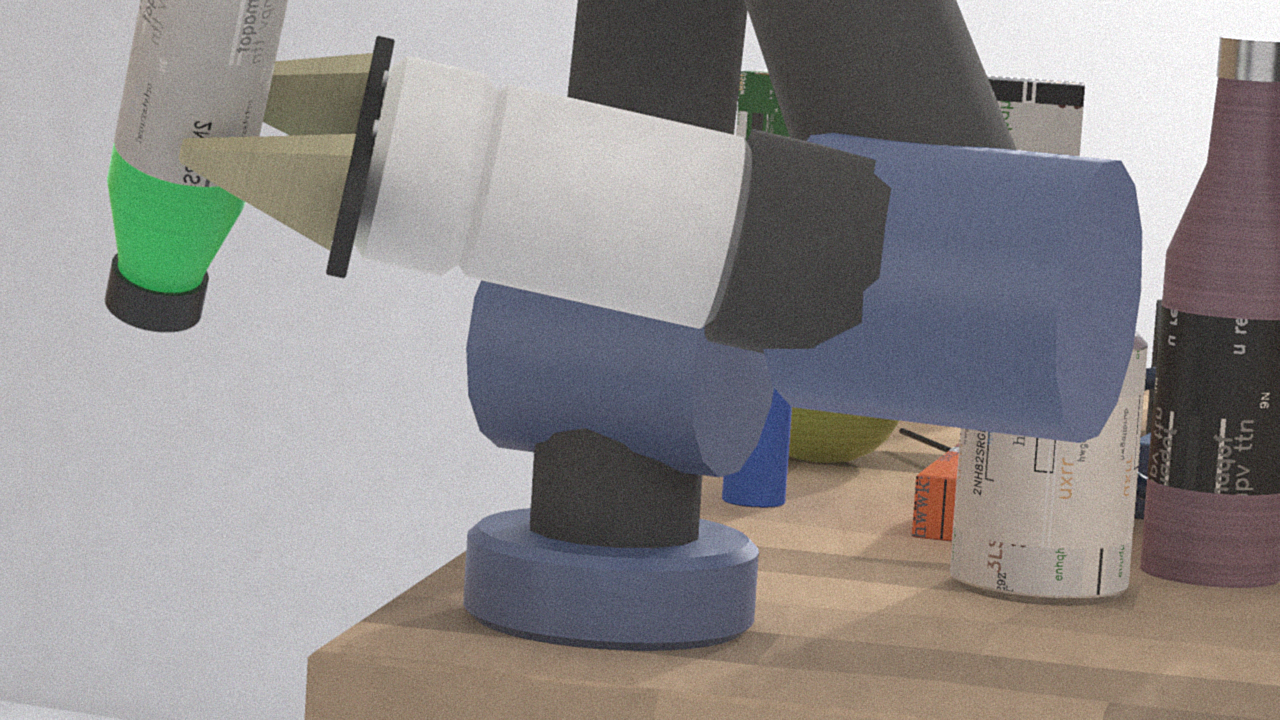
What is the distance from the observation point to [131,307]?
113.8cm

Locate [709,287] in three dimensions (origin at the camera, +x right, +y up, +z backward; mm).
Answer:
(21, 21, -1112)

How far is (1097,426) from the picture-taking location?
113.6 centimetres

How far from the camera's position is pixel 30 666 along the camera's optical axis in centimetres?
471.3

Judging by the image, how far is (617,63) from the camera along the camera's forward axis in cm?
140.2

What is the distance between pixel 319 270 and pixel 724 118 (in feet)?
10.263

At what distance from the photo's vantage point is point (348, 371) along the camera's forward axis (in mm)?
4517

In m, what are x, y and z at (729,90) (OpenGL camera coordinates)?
(0.034, 0.101, -1.417)

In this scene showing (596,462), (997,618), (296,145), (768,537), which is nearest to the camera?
(296,145)

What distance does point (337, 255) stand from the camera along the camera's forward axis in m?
1.076

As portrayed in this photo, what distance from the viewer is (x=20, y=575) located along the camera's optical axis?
4704mm

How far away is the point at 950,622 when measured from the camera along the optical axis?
58.56 inches

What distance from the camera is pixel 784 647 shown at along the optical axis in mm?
1421

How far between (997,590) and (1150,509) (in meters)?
0.111

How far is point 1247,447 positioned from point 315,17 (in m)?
2.998

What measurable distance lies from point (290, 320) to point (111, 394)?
0.264 m

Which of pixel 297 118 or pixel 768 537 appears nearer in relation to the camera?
pixel 297 118

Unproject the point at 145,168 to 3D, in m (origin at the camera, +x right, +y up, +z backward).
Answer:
(-0.146, 0.056, -1.109)

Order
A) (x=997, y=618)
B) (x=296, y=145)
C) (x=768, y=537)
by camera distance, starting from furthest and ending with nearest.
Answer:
(x=768, y=537), (x=997, y=618), (x=296, y=145)

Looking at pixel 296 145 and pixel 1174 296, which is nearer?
pixel 296 145

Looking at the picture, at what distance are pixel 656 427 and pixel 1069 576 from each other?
226mm

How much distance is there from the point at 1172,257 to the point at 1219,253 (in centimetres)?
2.5
